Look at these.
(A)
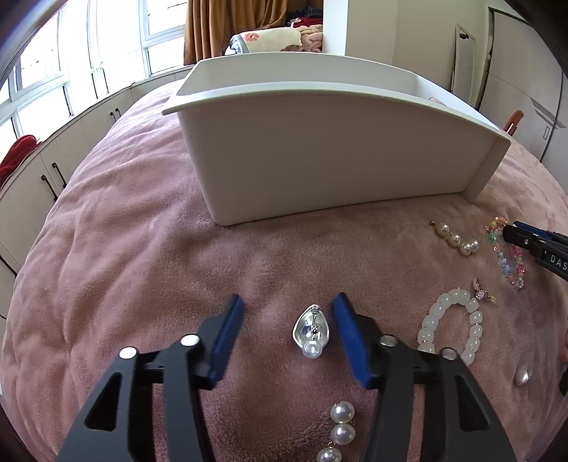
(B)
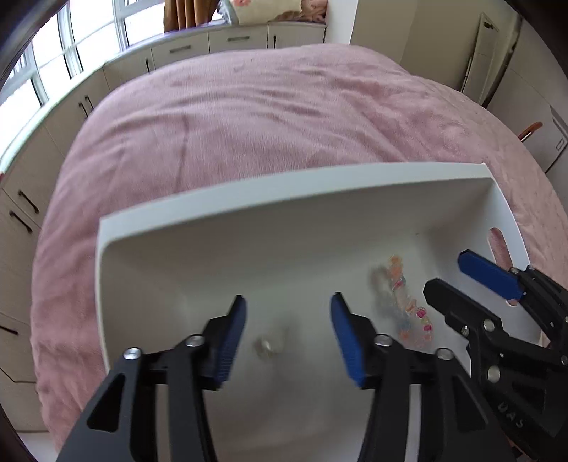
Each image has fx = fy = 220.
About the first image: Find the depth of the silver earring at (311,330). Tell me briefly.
Approximately 97 millimeters.
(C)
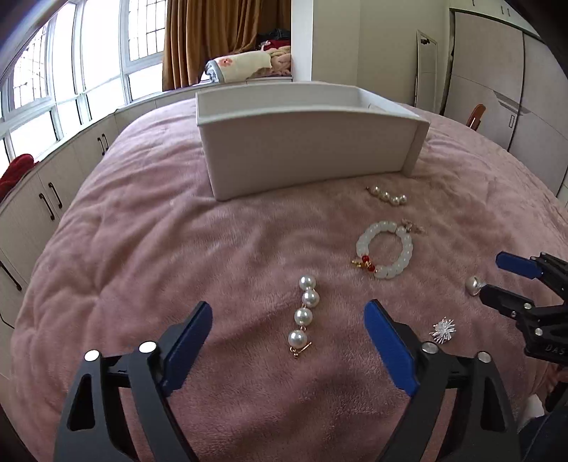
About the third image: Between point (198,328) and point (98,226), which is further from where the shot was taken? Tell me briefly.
Point (98,226) is more distant.
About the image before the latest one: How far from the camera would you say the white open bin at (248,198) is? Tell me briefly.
About 90 millimeters from the camera.
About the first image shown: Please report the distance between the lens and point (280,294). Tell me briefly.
Roughly 114 millimeters from the viewpoint.
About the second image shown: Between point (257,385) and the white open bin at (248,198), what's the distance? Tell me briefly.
Close to 141 millimeters.
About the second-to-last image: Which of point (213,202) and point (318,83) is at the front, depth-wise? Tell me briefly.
Point (213,202).
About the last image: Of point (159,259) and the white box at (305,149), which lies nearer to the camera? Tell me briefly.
Pretty sure it's point (159,259).
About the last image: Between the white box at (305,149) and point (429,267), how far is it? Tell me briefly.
About 170 millimeters, straight-line.
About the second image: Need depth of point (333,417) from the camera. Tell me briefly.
135 millimeters, roughly.
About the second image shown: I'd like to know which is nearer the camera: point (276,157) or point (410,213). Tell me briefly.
Point (410,213), by the look of it.
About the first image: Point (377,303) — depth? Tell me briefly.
Looks like 111 millimeters.
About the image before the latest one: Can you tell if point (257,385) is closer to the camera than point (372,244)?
Yes
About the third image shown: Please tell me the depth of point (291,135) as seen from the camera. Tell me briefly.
That's 196 millimeters.
